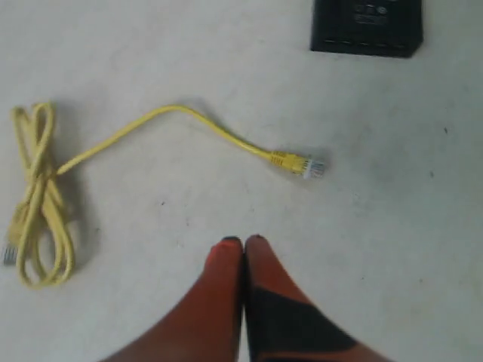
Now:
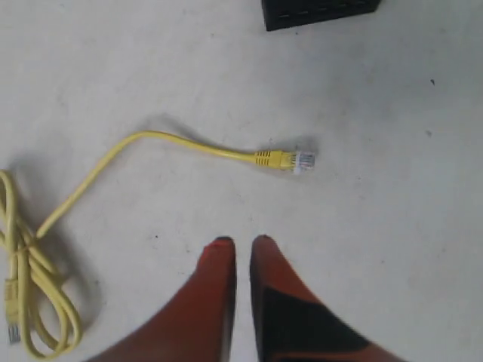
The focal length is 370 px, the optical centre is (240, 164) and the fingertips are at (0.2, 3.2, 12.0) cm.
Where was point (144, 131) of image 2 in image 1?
[178, 105]
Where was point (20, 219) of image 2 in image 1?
[47, 153]
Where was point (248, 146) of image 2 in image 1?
[267, 145]
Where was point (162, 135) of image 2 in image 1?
[193, 113]
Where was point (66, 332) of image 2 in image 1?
[58, 268]
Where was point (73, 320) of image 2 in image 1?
[69, 258]
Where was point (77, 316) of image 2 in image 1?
[73, 255]
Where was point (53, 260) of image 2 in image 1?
[65, 199]
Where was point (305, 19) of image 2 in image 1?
[346, 49]
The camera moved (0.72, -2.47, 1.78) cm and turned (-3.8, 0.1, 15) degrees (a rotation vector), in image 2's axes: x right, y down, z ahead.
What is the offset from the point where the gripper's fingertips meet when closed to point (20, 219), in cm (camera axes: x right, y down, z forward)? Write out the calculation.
Match in image 1: (47, 153)
Lens distortion: small
Without the rotation = (47, 153) rotated by (3.8, -0.1, -15) degrees = (47, 179)
Shift in y = 179 - 219 = -40 px
Pixels from centre = 179 - 164 = 15 px
Depth = (focal length · move down - pixels from centre · move ahead) / shift = (370 · (-2.47) - 15 · 1.78) / (-40) = (-913.9 - 26.7) / (-40) = -940.6 / (-40) = 23.5 cm
Right of the camera ≈ -13.7 cm
Down from the camera ≈ 3.5 cm
Offset = (right, down, depth) - fingertips = (-13.7, 3.5, 23.5) - (0.2, 3.2, 12.0) = (-13.9, 0.3, 11.5) cm
Between the fingers? no
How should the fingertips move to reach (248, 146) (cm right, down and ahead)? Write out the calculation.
Match in image 1: (267, 145)
Lens distortion: small
Without the rotation = (267, 145) rotated by (3.8, -0.1, -15) degrees = (257, 114)
Shift in y = 114 - 146 = -32 px
Pixels from centre = 114 - 164 = -50 px
Depth = (focal length · move down - pixels from centre · move ahead) / shift = (370 · (-2.47) - (-50) · 1.78) / (-32) = (-913.9 - (-89)) / (-32) = -824.9 / (-32) = 25.8 cm
Right of the camera = (x - centre x) · depth / focal length = (248 - 240) · 25.8 / 370 = 0.6 cm
Down from the camera = (y - centre y) · depth / focal length = (146 - 164) · 25.8 / 370 = -1.3 cm
Offset = (right, down, depth) - fingertips = (0.6, -1.3, 25.8) - (0.2, 3.2, 12.0) = (0.4, -4.5, 13.8) cm
Between the fingers? no
